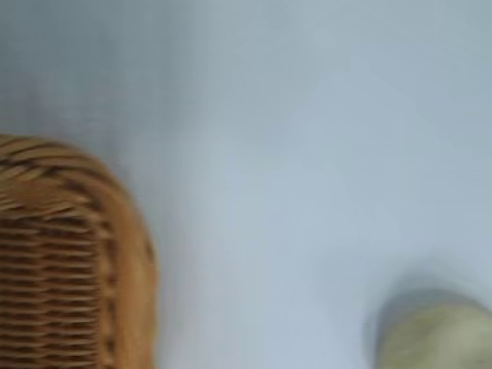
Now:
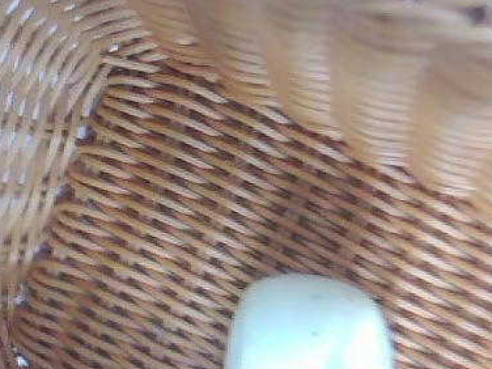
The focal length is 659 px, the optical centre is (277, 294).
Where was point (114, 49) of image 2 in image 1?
out of view
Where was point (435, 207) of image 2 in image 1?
out of view
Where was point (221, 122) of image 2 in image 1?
out of view
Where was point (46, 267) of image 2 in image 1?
out of view
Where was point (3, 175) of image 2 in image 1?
out of view
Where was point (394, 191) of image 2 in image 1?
out of view
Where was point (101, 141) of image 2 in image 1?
out of view
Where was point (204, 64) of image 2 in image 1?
out of view
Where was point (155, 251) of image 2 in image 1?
out of view
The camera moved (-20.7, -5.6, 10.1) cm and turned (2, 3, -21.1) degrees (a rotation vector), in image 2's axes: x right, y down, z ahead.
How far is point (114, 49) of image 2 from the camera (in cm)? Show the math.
In image 1: out of view, so can't triangulate
Depth ≈ 20.4 cm
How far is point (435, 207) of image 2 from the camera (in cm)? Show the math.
In image 1: out of view, so can't triangulate
Depth ≈ 20.1 cm
